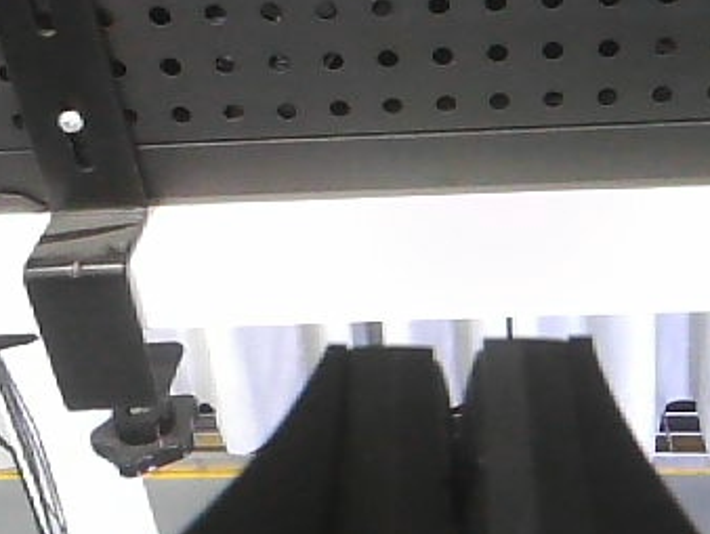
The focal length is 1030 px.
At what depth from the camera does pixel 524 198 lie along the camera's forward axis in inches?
12.17

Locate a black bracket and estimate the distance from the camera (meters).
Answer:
(70,144), 0.318 meters

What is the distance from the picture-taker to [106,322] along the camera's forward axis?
1.045ft

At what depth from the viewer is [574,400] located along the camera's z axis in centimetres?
9.8

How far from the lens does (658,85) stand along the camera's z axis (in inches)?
11.29

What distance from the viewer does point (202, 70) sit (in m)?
0.302

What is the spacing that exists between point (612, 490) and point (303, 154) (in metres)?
0.238

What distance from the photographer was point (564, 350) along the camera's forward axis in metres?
0.106

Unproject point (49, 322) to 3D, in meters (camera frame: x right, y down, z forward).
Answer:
(-0.089, 0.016, 0.319)

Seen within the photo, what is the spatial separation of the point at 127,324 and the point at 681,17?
18.3 centimetres

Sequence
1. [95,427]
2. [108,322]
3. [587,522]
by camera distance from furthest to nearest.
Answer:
1. [95,427]
2. [108,322]
3. [587,522]

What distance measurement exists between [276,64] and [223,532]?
230 millimetres

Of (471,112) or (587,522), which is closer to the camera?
(587,522)

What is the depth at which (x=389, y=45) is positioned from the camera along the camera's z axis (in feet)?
0.950

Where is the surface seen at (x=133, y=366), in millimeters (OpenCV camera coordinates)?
(-67, 30, 329)

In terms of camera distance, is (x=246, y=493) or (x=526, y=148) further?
(x=526, y=148)

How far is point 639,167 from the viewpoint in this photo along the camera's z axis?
0.996ft

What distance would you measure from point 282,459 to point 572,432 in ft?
0.083
